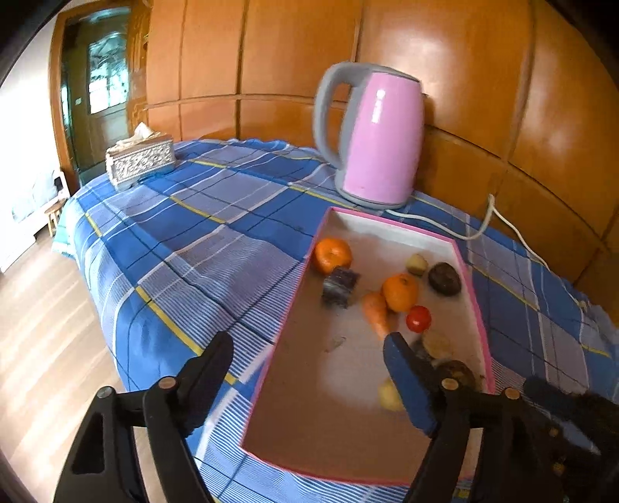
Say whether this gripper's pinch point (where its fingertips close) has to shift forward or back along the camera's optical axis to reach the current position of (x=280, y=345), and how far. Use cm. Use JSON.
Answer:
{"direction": "forward", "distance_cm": 4.5}

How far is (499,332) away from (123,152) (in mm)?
748

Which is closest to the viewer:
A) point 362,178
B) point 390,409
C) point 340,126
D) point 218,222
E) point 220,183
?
point 390,409

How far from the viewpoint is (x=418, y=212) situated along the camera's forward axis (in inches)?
16.00

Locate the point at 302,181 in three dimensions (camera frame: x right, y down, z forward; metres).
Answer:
(-0.010, -0.174, 0.450)

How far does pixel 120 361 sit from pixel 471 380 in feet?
1.235

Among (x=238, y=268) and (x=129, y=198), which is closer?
(x=238, y=268)

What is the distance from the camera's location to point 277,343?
167 mm

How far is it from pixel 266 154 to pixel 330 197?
0.938 feet

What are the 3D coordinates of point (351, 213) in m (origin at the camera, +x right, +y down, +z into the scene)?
(0.060, -0.078, 0.321)

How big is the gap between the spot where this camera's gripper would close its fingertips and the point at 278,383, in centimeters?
6.8

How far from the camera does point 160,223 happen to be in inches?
12.52

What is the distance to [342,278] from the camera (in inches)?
8.34

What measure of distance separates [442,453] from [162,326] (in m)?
0.232

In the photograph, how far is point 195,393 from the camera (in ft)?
0.219

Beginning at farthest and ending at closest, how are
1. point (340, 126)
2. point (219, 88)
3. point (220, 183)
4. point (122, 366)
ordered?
point (219, 88), point (340, 126), point (220, 183), point (122, 366)

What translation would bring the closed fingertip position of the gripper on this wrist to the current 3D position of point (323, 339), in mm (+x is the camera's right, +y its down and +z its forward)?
(14, 27, 71)

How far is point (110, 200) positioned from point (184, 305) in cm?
39.4

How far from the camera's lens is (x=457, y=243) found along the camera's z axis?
0.349m

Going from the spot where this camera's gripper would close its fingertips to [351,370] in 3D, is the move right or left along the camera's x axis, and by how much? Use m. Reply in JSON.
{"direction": "right", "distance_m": 0.037}

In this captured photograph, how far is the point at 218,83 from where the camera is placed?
23.09 inches

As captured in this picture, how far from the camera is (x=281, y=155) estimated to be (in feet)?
1.864

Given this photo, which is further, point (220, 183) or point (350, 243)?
point (220, 183)

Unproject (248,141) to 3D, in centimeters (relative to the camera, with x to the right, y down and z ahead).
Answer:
(-19.1, -41.5, 67.3)

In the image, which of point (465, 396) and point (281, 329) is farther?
point (281, 329)

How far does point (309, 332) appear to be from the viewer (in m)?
0.206

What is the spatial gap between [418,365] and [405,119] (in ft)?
1.181
